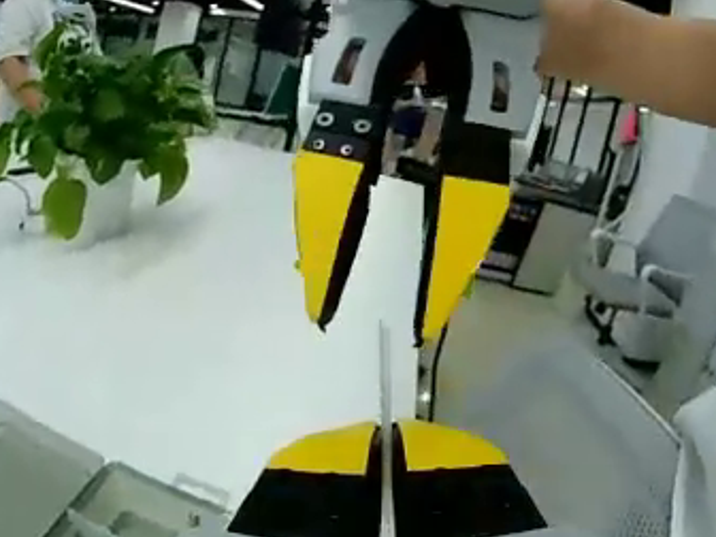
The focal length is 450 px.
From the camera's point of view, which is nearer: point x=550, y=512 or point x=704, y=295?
Point x=550, y=512.
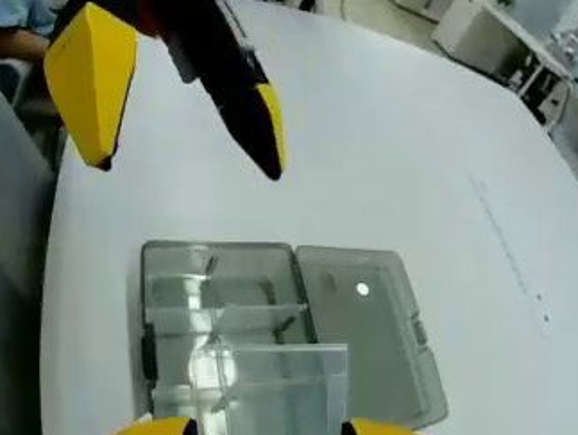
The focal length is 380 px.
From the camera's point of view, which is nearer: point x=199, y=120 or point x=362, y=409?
Point x=362, y=409.
